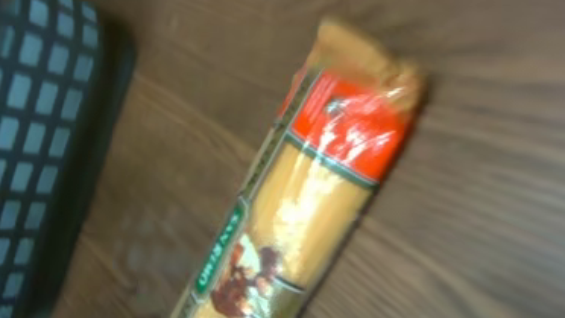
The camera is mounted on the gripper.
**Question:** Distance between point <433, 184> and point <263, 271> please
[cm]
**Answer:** 11.1 centimeters

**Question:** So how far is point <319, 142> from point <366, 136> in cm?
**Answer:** 2.7 centimeters

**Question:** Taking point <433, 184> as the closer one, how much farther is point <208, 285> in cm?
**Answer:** 4.9 centimeters

